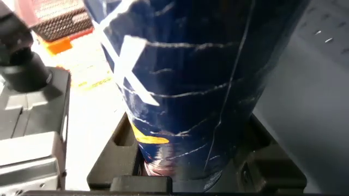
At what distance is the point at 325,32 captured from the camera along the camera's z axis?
0.868 feet

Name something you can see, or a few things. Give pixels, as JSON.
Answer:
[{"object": "can", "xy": [191, 92]}]

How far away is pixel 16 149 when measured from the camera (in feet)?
1.05

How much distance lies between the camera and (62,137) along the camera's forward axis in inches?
14.25

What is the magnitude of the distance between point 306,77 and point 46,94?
48.8 centimetres

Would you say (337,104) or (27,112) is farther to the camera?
(27,112)

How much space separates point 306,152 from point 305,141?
1.1cm

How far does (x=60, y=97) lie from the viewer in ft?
1.35

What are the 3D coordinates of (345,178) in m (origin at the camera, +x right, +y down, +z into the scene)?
(0.156, 0.074, 0.161)

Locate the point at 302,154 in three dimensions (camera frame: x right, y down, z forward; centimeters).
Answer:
(13.0, 5.7, 17.7)

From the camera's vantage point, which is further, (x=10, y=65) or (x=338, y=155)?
(x=10, y=65)

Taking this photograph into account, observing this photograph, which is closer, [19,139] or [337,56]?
[337,56]

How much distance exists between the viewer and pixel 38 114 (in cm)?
37.1

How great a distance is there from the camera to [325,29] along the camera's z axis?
0.27 m

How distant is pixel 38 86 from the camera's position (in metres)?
0.39

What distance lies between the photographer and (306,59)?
24.8 centimetres

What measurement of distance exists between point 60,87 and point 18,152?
163mm

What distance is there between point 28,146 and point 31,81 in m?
0.14
